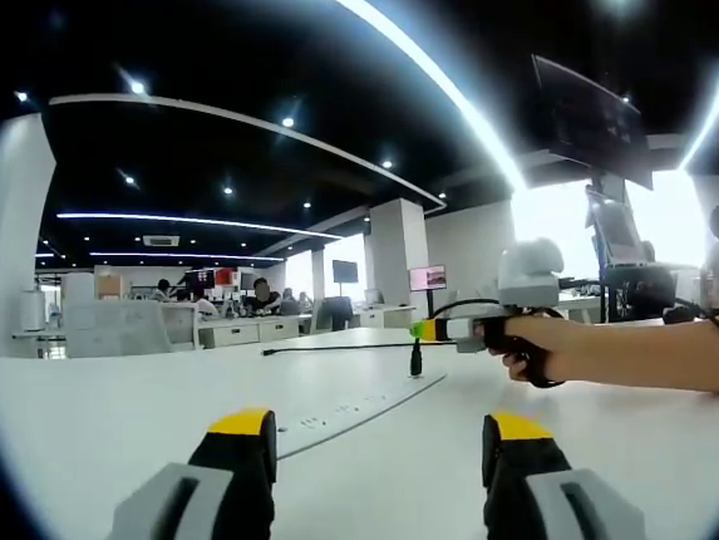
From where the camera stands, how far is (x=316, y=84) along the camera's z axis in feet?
6.88

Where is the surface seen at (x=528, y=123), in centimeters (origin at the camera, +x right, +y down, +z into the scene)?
(205.6, -187.6, 244.1)

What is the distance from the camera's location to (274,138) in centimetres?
285.6

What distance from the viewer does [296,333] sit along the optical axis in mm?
2331

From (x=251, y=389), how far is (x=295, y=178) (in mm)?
4014

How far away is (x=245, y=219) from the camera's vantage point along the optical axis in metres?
5.12

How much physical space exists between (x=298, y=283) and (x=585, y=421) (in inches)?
252.73

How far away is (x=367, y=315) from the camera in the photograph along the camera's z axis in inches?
117.08

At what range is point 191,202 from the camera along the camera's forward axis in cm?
399.1

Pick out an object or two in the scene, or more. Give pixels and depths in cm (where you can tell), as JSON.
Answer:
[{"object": "white desk", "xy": [116, 417]}, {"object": "white power strip", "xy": [354, 412], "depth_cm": 24.2}, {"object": "black USB plug", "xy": [415, 358], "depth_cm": 34.2}]

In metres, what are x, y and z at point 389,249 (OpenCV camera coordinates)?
(0.505, -0.350, 4.449)

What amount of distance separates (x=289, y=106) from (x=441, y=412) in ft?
9.67

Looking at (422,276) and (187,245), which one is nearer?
(422,276)

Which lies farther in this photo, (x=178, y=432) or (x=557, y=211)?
(x=557, y=211)

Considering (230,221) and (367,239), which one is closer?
(230,221)

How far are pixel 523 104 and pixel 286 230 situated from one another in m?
4.99

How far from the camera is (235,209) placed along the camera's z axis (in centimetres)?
463.3

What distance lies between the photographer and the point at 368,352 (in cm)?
56.6
